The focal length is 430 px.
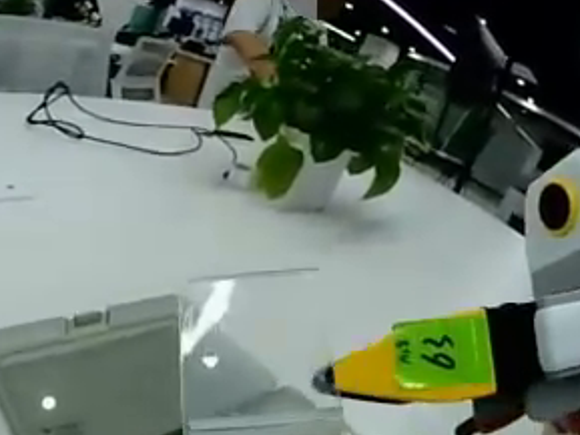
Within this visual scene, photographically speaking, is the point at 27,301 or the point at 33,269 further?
the point at 33,269

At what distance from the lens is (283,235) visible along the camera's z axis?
589 millimetres

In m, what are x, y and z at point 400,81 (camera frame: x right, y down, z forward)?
(0.178, -0.224, 0.646)

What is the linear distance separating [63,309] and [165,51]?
2808 millimetres

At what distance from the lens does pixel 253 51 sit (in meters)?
1.41

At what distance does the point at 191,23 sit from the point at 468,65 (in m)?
4.11

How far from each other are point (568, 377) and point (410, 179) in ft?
4.93

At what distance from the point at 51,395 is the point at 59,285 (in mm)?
147

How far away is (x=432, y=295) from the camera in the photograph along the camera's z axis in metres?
0.59

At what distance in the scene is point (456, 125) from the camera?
6.106 ft

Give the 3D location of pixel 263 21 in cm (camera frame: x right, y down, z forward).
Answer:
(-8.5, -73.1, 144.3)

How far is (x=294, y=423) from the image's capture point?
10.9cm

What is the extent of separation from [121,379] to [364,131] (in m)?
0.51

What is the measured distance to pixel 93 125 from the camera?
769 millimetres

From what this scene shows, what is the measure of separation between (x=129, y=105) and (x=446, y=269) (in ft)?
2.81

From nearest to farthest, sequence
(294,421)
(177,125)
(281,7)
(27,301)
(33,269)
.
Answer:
1. (294,421)
2. (27,301)
3. (33,269)
4. (177,125)
5. (281,7)

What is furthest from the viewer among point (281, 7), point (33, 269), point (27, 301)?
point (281, 7)

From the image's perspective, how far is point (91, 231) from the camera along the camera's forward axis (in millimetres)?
413

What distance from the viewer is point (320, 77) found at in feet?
2.08

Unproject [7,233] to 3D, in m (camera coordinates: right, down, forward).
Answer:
(-0.276, 0.006, 0.349)

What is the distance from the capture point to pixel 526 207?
7.78 inches

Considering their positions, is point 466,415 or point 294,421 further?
point 466,415

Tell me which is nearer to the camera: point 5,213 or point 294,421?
point 294,421
